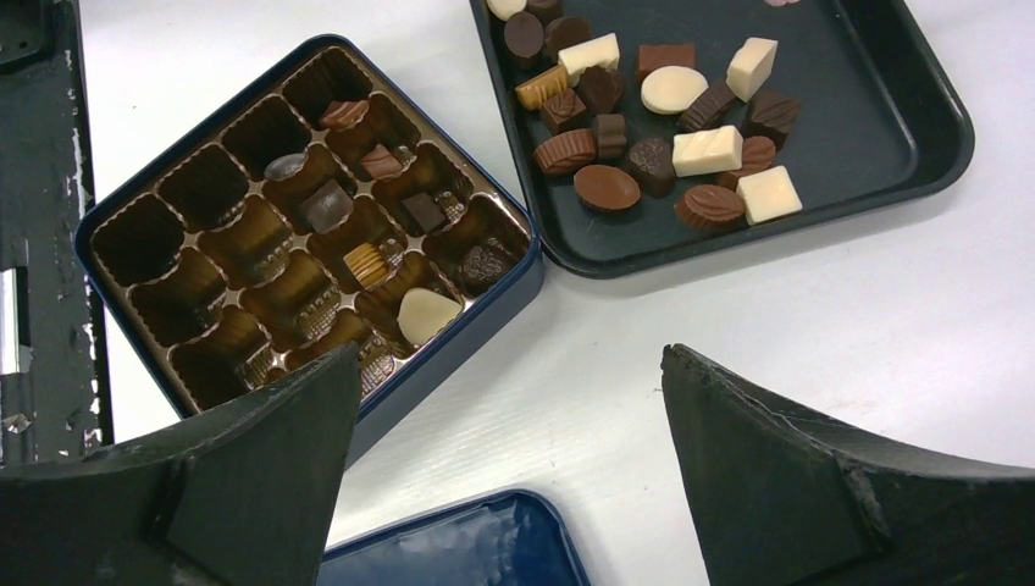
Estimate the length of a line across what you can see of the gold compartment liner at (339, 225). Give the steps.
True size: about 17.9 cm
Edge pixels: (160, 367), (445, 142)
Size in the image = sqrt((445 - 160)^2 + (367 - 142)^2) = 363 px
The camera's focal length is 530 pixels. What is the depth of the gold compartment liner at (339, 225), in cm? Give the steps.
Depth = focal length * true size / size in the image = 530 * 17.9 / 363 = 26.1 cm
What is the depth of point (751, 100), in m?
0.315
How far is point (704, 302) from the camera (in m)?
0.291
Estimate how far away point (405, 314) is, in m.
0.278
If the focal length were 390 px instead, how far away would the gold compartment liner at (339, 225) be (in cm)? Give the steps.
Depth = focal length * true size / size in the image = 390 * 17.9 / 363 = 19.2 cm
